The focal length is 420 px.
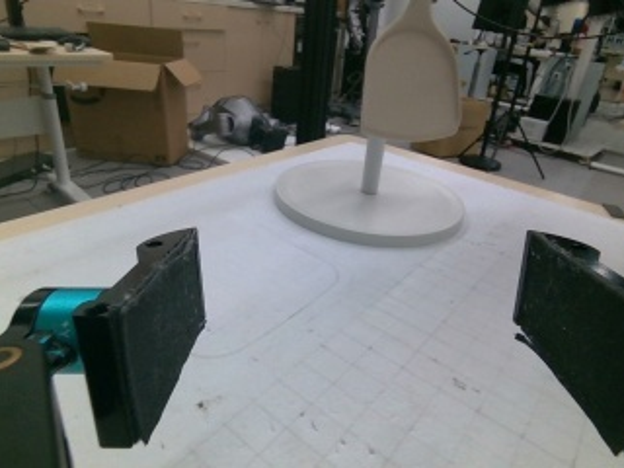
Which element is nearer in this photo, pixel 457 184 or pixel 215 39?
pixel 457 184

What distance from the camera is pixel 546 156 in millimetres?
3293

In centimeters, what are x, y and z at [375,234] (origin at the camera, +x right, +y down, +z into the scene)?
(5.8, 0.1, 38.5)

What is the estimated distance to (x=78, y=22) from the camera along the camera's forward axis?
2327 mm

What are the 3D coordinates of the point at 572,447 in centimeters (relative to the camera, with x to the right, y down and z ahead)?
(13.5, 11.1, 21.6)

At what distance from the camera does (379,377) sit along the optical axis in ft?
0.817

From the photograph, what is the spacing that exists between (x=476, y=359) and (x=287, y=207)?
0.230 m

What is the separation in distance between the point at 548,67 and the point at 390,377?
3916mm

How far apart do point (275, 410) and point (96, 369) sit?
0.174m

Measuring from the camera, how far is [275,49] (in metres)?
3.420

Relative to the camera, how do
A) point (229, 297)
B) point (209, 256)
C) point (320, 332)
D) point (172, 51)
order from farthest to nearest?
1. point (172, 51)
2. point (209, 256)
3. point (229, 297)
4. point (320, 332)

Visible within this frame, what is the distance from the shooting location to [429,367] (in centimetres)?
25.9

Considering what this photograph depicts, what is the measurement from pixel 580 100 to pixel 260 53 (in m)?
2.565

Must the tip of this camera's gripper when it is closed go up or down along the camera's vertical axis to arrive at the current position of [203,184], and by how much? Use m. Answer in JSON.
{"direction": "up", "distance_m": 0.064}

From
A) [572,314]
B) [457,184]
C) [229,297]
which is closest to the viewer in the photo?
[572,314]

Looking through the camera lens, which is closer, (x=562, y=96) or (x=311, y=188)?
(x=311, y=188)

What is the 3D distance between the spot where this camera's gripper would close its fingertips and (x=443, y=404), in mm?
162

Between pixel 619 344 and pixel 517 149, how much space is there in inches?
146.58

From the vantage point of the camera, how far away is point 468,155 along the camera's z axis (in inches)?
119.14

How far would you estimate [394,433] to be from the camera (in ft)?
0.706

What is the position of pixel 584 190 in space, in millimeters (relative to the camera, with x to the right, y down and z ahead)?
(1735, -280, 2659)

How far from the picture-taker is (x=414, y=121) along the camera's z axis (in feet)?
1.246

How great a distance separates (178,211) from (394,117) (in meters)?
0.226

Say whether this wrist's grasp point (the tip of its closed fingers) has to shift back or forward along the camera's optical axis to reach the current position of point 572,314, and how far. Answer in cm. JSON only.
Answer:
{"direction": "back", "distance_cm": 3.3}

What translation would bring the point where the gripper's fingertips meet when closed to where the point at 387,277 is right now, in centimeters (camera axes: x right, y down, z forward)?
(5.0, 2.8, 23.1)

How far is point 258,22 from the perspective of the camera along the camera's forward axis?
319.7cm

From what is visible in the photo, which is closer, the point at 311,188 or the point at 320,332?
the point at 320,332
